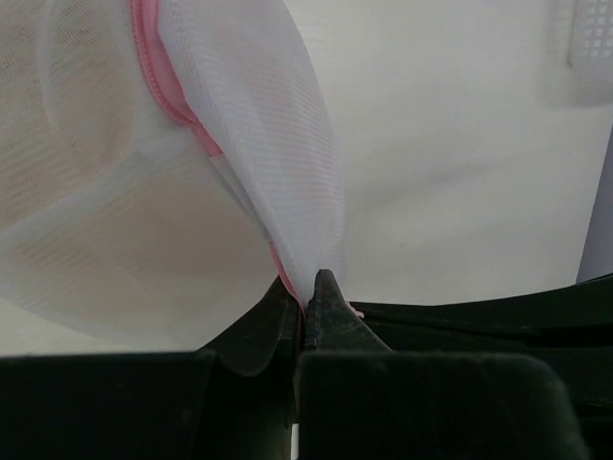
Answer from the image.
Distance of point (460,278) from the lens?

Depth: 0.47 m.

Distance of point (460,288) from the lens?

Depth: 0.48 m.

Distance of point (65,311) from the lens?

Depth: 0.24 m.

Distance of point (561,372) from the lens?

Depth: 0.15 m.

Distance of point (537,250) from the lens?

Depth: 0.55 m.

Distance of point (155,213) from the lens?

Depth: 0.24 m.

